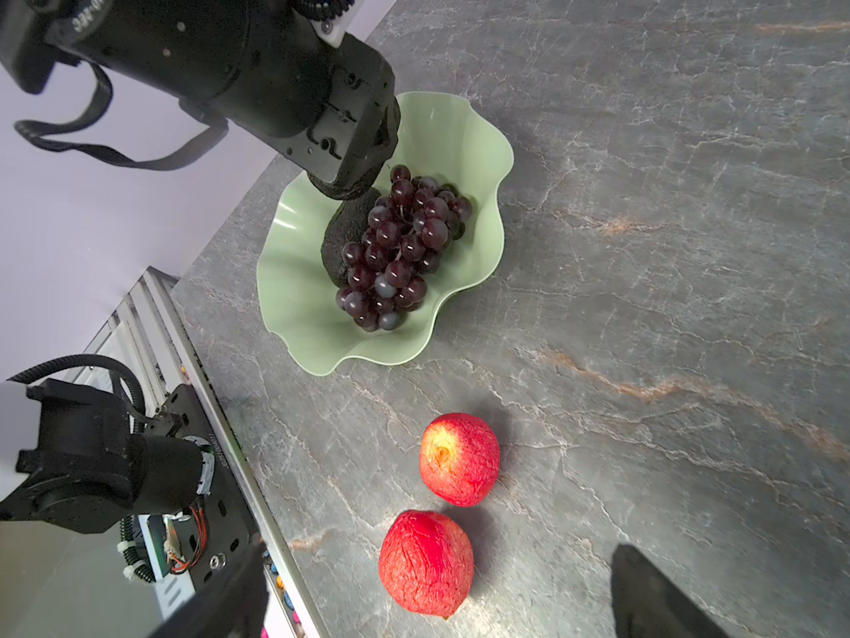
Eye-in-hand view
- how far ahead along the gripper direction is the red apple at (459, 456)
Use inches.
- Roughly 4.7 inches ahead of the tips.
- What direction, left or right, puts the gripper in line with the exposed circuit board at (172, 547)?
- The exposed circuit board at (172, 547)? left.
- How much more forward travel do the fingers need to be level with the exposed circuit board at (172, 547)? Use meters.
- 0.182 meters forward.
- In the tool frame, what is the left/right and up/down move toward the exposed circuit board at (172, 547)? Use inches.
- Move 9.2 inches left and 9.0 inches down.
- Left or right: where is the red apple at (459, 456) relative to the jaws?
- I'd say right.
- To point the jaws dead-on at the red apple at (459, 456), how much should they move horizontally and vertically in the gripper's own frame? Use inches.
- Move 0.6 inches right and 3.0 inches down.
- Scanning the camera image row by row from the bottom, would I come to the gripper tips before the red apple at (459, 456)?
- Yes.
